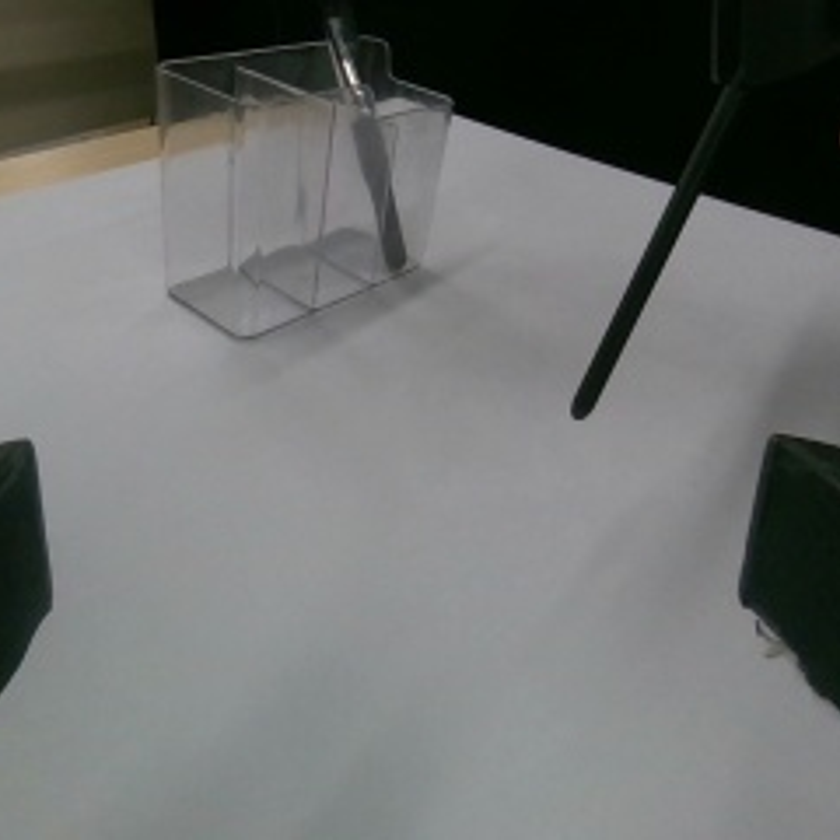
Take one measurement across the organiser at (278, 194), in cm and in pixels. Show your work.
True size ~ 13.8 cm
Edges: (164, 216), (451, 114)
Size in pixels = sqrt((451 - 164)**2 + (216 - 114)**2) = 305 px
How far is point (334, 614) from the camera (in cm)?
22.0
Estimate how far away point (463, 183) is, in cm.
49.9
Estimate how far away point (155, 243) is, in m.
0.394
